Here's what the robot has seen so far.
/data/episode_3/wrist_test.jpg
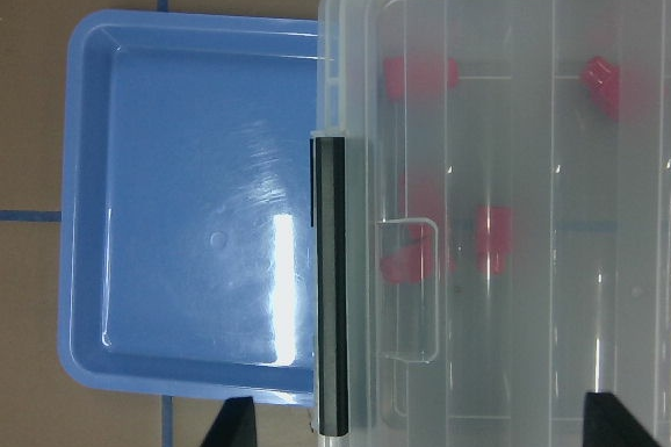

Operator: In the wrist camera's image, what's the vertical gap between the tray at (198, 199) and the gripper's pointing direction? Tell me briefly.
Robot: Around 3.3 cm up, I think.
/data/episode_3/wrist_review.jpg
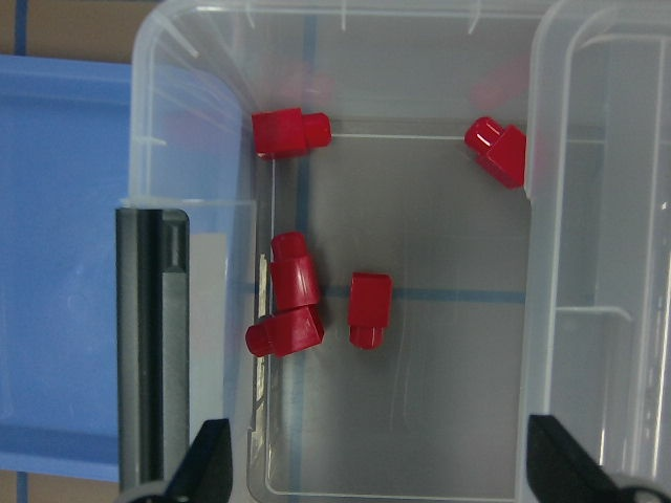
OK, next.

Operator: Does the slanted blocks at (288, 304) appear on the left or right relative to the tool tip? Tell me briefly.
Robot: My answer: left.
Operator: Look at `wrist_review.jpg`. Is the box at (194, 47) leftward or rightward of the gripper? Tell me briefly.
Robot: My answer: left.
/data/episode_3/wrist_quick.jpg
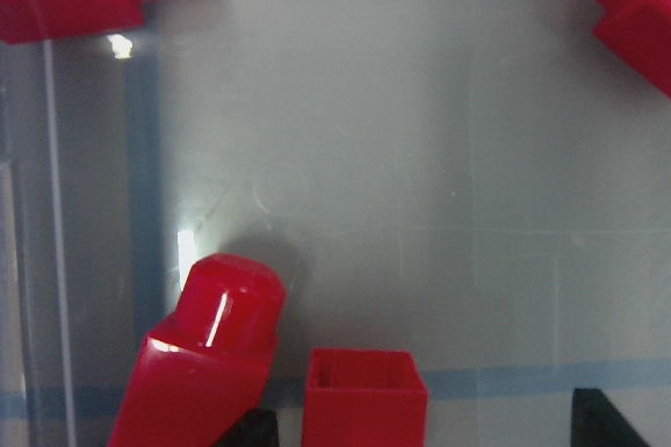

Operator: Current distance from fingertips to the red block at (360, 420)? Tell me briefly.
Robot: Something like 3.1 cm.
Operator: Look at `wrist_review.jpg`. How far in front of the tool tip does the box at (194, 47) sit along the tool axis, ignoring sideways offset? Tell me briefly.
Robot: 10.6 cm.
